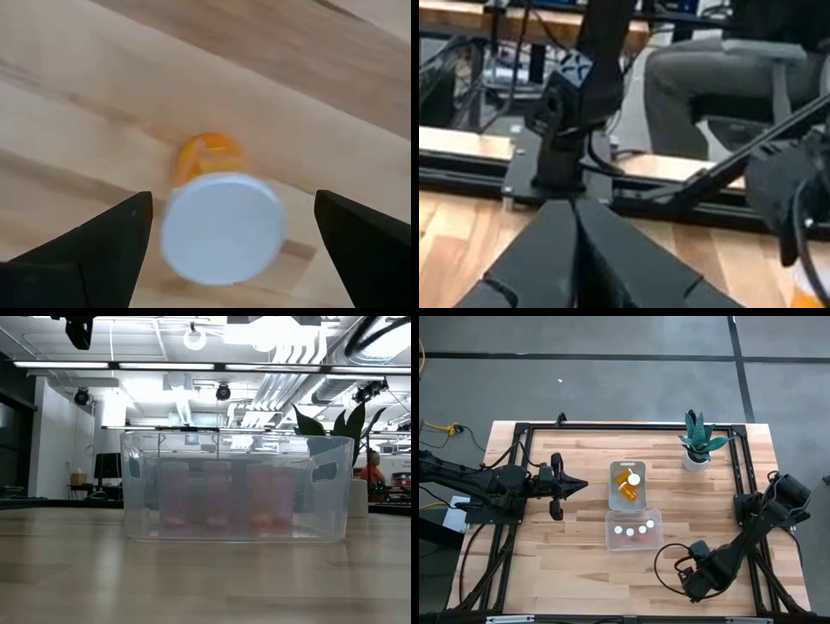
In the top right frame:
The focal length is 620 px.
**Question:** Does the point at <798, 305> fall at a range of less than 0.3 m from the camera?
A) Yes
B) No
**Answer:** B)

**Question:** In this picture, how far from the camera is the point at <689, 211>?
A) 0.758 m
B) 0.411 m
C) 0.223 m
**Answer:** A)

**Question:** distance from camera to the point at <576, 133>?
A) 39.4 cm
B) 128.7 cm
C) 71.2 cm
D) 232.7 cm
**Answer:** C)

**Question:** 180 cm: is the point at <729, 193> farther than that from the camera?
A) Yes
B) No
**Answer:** B)

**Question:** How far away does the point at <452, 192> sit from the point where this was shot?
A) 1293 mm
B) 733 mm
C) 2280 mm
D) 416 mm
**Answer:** B)

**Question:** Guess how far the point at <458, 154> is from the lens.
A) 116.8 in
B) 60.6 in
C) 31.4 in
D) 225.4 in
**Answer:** C)

